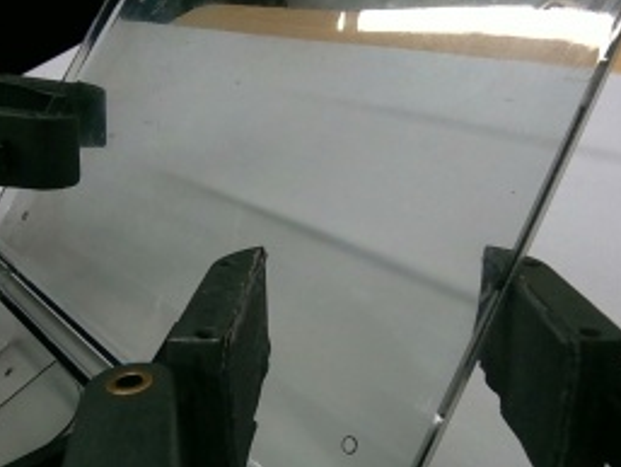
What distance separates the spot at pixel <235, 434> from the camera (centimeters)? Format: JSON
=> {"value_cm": 7}
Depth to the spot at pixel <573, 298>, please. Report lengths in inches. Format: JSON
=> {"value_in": 3}
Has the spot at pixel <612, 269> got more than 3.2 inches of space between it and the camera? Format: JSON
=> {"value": true}
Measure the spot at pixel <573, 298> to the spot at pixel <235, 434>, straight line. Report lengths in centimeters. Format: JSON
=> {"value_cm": 5}
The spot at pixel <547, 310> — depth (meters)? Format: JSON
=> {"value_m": 0.08}
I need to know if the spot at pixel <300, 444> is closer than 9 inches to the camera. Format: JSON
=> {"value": true}
